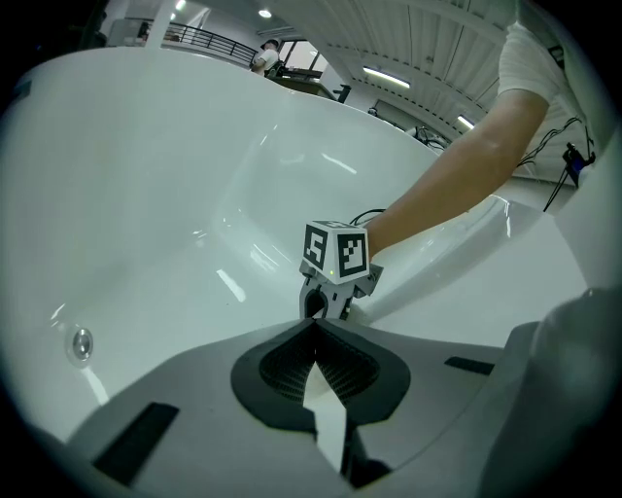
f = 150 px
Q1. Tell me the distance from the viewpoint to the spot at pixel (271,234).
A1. approximately 44 cm

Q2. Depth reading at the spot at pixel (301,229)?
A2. approximately 41 cm

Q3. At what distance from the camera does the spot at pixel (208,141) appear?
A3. approximately 27 cm

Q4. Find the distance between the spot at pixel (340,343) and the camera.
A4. approximately 7 cm

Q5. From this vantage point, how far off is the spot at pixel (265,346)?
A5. approximately 7 cm

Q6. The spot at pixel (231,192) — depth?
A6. approximately 41 cm

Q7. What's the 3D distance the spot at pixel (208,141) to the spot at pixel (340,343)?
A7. approximately 46 cm

